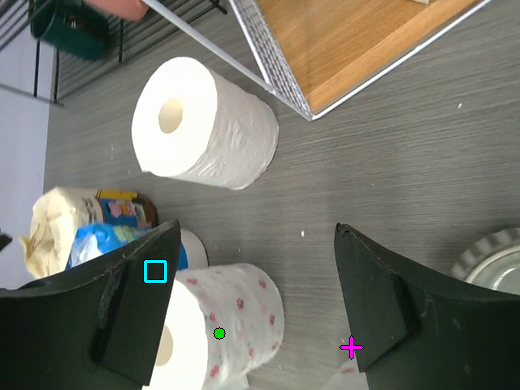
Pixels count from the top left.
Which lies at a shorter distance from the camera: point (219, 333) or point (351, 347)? Point (219, 333)
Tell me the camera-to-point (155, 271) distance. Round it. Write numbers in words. Five inches
